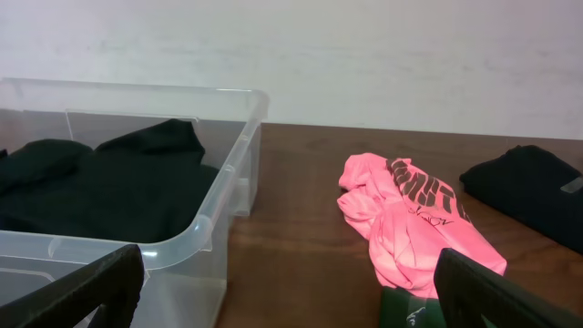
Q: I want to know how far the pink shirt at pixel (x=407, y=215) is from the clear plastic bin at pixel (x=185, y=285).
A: 23.3 cm
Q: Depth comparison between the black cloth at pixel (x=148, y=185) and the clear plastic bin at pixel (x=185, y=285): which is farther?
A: the black cloth
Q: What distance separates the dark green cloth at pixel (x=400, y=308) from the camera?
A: 23.9 cm
